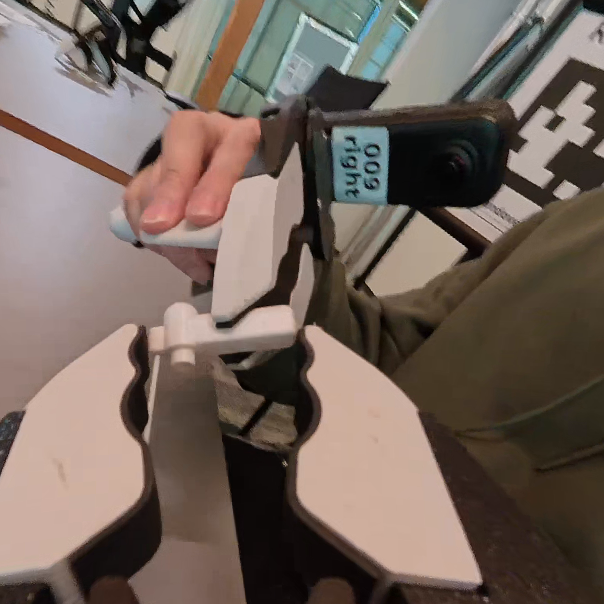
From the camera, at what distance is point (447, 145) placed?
223 millimetres

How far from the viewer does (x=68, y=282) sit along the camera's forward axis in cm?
37.2

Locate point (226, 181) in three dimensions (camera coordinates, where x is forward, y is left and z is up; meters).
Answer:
(0.168, 0.031, 0.044)

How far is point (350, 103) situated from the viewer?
121.8cm

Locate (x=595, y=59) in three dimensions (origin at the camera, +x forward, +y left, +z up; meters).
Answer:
(0.655, -0.348, 0.286)

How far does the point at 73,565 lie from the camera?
5.2 cm

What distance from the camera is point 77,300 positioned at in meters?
0.359

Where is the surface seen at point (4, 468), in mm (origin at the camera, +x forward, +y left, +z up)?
(64, 54, -30)

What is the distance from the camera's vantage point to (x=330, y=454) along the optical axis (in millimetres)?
80

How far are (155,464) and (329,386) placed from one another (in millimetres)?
216

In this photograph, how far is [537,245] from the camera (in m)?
0.414

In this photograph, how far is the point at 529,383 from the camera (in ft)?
1.117

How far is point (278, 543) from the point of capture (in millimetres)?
281

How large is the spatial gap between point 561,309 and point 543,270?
42mm
